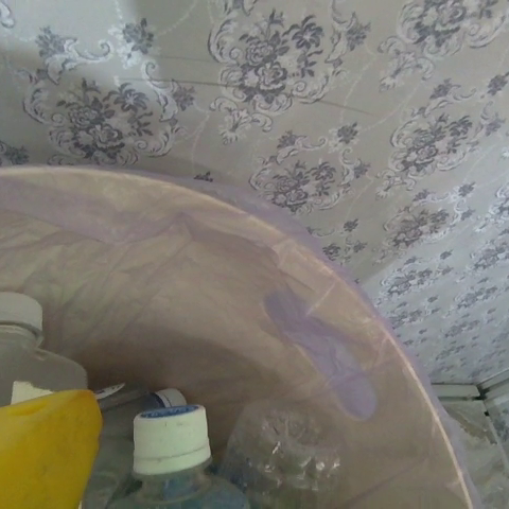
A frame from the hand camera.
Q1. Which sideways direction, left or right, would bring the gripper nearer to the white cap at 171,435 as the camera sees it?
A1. Left.

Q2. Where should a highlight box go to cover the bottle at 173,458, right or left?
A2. Left.

